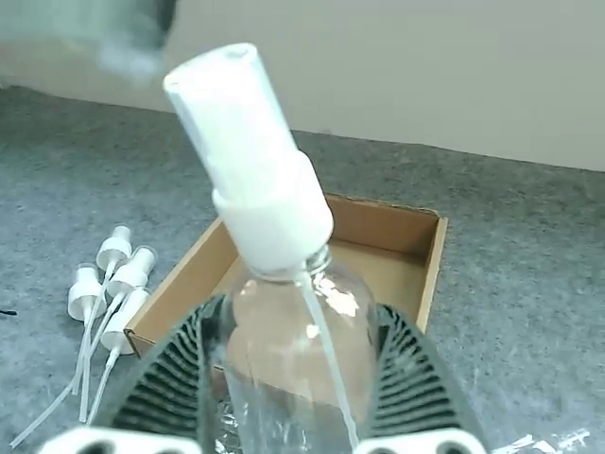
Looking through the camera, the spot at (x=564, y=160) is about 39.7 centimetres away.
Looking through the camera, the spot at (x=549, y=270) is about 30.1 centimetres away.
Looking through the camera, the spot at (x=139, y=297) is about 28.1 centimetres away.
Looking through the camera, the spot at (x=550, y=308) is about 27.6 centimetres away.
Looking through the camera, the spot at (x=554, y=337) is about 25.9 centimetres away.
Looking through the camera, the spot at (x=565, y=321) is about 26.8 centimetres away.
